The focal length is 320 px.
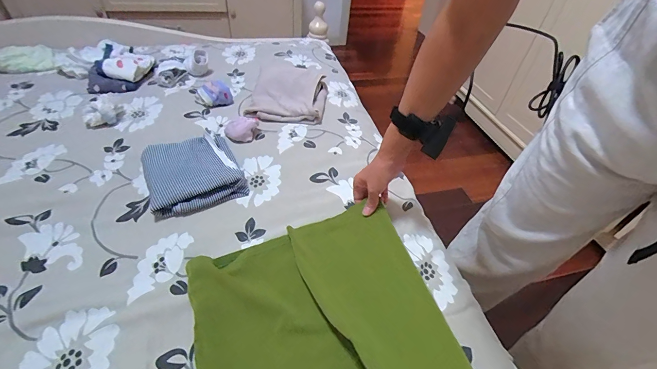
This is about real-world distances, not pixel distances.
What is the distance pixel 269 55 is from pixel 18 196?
789mm

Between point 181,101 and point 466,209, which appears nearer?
point 181,101

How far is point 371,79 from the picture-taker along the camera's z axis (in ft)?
7.746

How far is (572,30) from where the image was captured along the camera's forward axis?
3.952 ft

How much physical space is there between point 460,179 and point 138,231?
1.329 metres

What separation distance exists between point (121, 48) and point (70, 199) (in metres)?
0.545

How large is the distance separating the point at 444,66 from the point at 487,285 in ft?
1.774

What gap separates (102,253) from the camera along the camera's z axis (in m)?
0.545

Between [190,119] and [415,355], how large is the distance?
0.725 m

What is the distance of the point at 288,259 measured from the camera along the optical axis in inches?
21.65

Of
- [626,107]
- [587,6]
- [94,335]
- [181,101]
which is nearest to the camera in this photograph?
[626,107]

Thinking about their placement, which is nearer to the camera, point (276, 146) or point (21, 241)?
point (21, 241)

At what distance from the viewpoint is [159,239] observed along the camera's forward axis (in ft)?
1.882

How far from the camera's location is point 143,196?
64.7 cm

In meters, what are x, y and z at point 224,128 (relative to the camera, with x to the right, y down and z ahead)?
(-0.259, -0.140, 0.799)

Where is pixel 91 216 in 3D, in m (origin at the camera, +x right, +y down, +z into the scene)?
(-0.439, 0.060, 0.593)

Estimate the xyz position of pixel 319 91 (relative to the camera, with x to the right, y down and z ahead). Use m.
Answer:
(-0.026, -0.259, 0.893)

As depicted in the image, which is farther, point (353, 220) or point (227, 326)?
point (353, 220)

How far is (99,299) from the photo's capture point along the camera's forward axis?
0.494m

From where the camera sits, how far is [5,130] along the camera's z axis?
0.715 m

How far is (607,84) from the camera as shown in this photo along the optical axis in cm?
41.6

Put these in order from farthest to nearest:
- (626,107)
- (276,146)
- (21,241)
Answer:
(276,146) → (21,241) → (626,107)

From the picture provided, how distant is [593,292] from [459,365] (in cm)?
27.2
